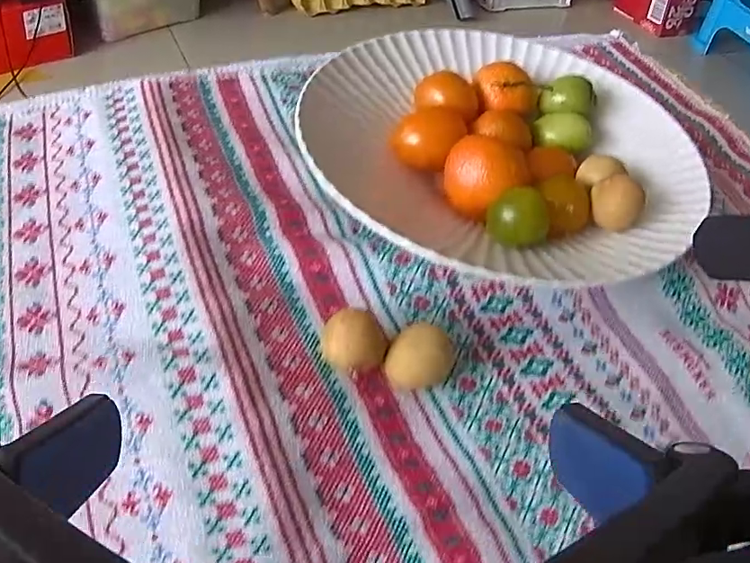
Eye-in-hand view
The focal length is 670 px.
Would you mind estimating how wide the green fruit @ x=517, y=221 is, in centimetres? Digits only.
2.7
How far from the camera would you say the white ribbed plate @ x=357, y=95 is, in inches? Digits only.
13.9
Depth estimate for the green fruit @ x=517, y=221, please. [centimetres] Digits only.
27.8
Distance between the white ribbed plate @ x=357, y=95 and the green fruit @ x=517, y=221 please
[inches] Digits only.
4.8
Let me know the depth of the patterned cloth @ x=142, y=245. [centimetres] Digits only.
29.3
